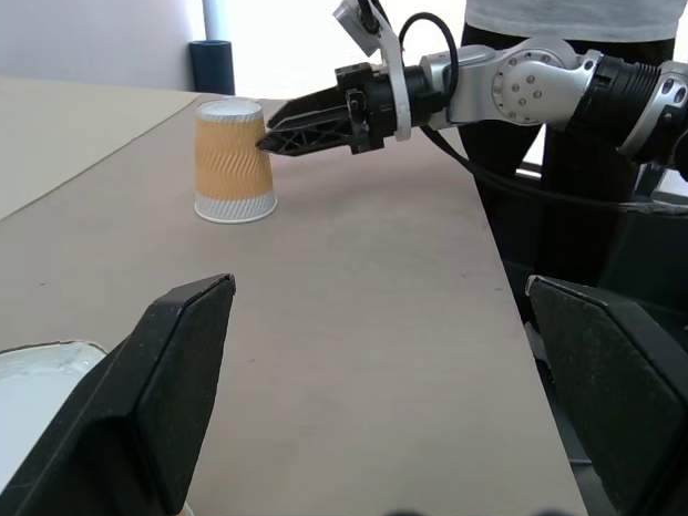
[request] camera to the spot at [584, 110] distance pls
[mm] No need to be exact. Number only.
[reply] 325
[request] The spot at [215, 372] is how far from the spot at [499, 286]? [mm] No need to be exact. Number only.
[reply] 246
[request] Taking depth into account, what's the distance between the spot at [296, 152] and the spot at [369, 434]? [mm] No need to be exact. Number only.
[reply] 238
